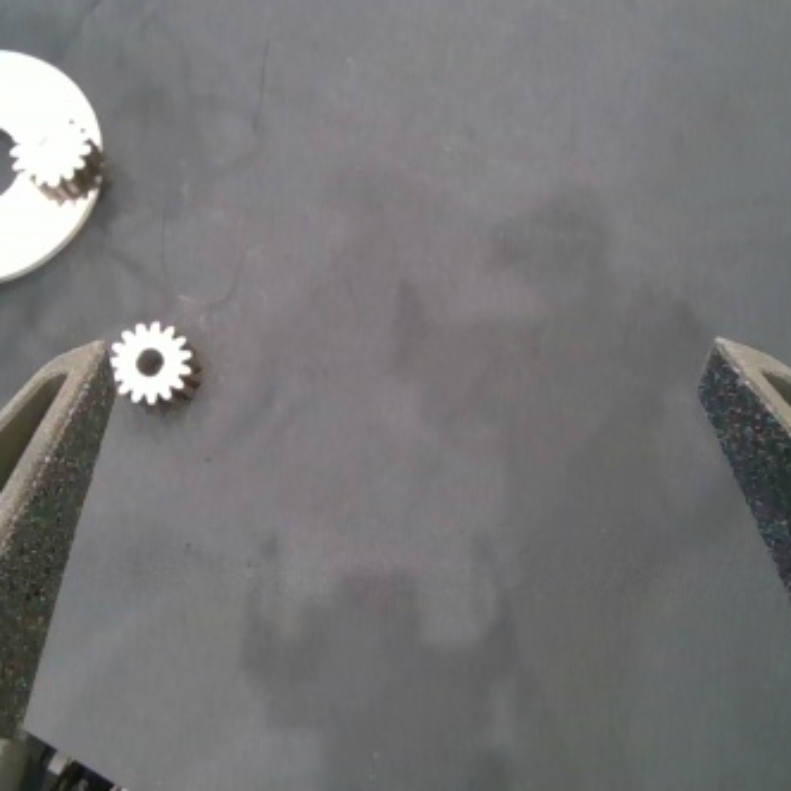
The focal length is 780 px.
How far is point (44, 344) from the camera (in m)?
0.42
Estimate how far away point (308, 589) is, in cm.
39.3
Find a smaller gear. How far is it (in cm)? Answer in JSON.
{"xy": [153, 363], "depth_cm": 40.2}
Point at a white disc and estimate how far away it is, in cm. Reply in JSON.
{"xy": [10, 232], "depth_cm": 42.7}
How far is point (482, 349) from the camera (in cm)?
41.1
